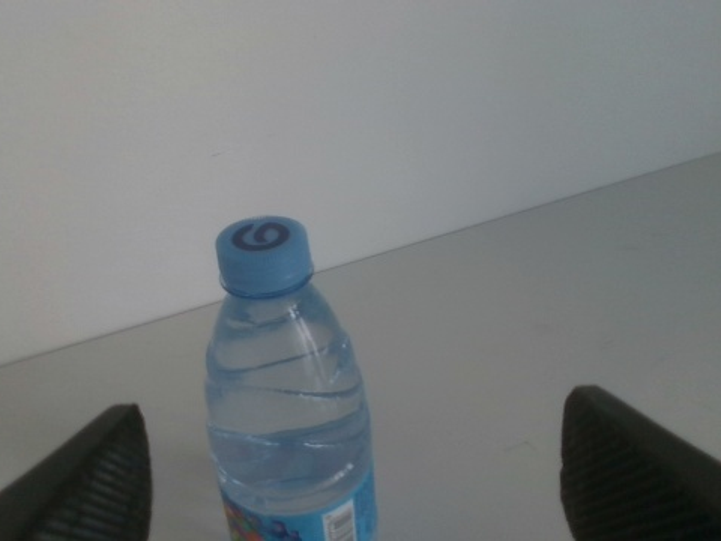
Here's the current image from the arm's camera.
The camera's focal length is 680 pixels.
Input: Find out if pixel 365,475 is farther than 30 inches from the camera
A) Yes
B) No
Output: B
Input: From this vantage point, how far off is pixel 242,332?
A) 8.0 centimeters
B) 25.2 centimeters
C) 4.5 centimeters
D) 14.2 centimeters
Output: B
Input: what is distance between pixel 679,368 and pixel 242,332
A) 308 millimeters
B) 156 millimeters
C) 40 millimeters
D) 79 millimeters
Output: A
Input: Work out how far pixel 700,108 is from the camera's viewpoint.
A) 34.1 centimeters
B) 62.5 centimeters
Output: B
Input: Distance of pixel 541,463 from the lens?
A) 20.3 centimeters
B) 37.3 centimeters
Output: B
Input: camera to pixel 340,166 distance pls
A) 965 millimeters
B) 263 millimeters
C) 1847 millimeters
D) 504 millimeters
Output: D
